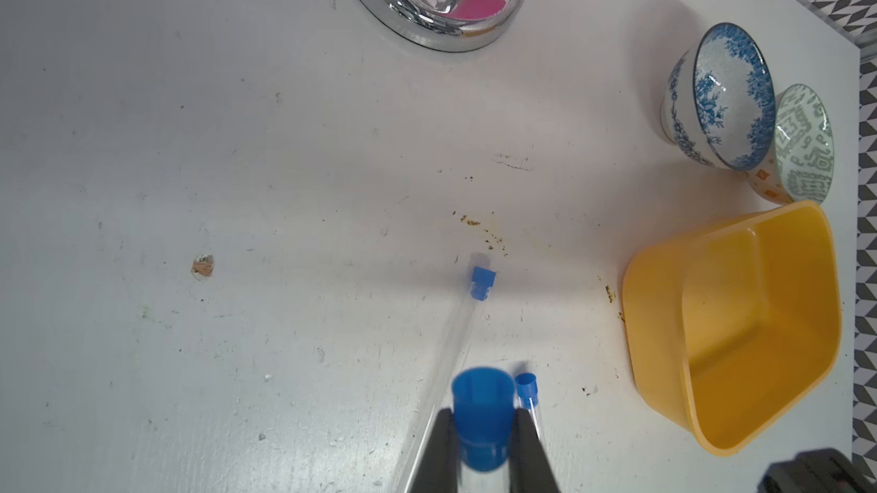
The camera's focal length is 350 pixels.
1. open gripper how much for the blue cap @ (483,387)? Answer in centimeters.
1.4cm.
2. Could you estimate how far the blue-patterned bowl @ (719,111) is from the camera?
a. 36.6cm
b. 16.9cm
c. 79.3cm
a
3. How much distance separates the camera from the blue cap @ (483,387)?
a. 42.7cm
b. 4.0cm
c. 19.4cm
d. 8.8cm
d
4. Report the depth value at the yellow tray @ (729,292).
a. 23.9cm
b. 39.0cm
b
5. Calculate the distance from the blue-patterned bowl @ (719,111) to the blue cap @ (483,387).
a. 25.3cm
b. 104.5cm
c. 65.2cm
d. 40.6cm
d
